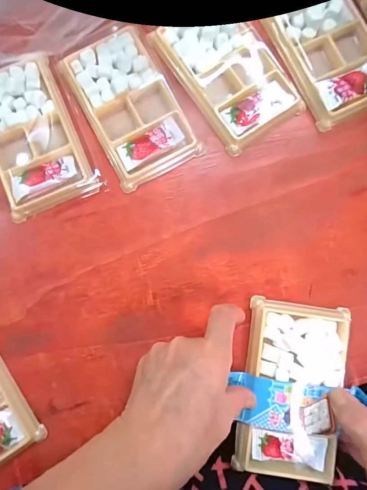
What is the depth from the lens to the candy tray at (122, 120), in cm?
28.6
